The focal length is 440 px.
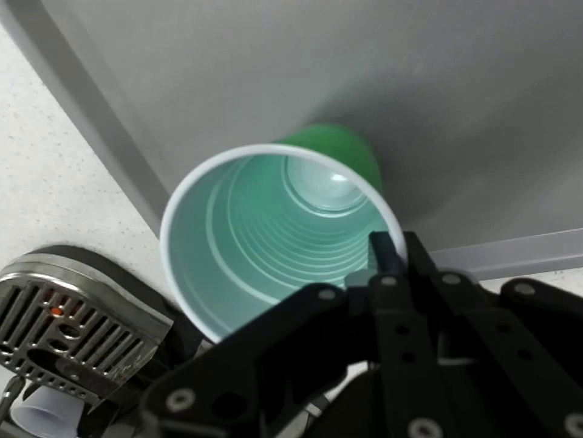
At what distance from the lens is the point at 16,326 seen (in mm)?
403

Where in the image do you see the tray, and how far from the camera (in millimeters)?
(529,121), 240 millimeters

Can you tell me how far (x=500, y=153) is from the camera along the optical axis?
0.256m

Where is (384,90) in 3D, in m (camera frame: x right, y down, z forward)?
(0.052, -0.072, 0.246)

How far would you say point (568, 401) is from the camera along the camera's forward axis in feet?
0.238

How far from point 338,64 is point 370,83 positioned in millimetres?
21

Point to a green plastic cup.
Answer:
[340,143]

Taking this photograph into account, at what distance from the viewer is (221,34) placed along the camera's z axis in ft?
0.804

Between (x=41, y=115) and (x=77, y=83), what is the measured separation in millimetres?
53

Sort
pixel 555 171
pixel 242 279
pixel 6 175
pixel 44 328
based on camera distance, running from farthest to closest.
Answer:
pixel 44 328 → pixel 6 175 → pixel 555 171 → pixel 242 279

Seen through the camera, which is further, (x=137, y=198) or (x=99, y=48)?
(x=137, y=198)

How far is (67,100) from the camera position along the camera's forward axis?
273 millimetres

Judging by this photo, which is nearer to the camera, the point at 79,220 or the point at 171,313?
the point at 79,220

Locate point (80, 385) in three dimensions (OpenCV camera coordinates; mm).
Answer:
(-206, 163, 449)

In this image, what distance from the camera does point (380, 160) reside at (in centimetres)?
27.4

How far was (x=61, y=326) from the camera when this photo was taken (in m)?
0.390

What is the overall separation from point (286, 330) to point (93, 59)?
0.236 meters

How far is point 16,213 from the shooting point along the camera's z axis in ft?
1.228

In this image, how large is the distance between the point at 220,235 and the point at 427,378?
139mm
